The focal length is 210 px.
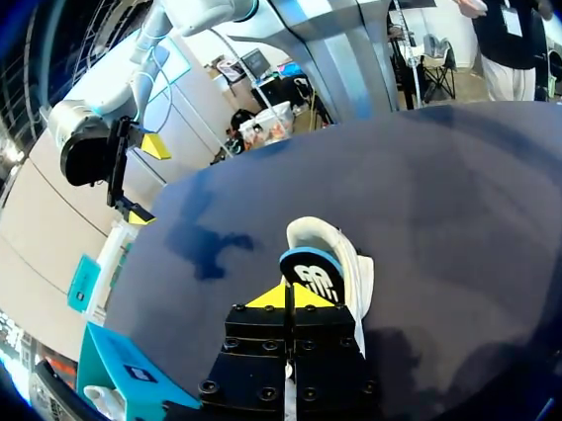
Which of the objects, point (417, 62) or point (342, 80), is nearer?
point (342, 80)

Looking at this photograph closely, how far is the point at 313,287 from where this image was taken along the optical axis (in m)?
0.202

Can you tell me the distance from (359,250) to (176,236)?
0.495 m

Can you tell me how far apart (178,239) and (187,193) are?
8.47 inches

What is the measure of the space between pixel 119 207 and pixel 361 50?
30.99 inches

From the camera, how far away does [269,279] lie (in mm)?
320

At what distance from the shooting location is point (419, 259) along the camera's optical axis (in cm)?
21.9

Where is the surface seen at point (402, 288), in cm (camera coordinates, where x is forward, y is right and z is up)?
(21.2, 14.6, -9.6)

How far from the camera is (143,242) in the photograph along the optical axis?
0.661 metres

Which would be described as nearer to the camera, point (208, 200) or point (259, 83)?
point (208, 200)

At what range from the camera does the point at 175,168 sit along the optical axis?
2.182 m

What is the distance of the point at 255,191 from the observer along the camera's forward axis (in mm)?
482

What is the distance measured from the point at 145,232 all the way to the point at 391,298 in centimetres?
82.9

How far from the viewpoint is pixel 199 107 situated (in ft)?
7.709

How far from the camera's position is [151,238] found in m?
0.636

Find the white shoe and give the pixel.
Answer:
[359, 282]

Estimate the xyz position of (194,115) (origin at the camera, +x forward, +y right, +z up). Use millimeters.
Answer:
(2283, -1105, 1190)

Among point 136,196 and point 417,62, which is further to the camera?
point 136,196
